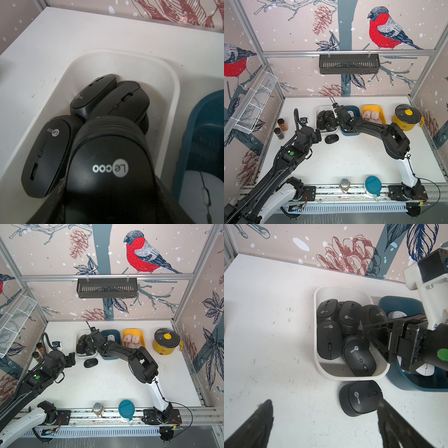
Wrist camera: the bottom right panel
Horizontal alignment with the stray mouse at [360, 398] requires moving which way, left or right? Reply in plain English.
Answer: Right, as far as I can tell.
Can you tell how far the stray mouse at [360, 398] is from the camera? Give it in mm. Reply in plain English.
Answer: 252 millimeters, roughly.
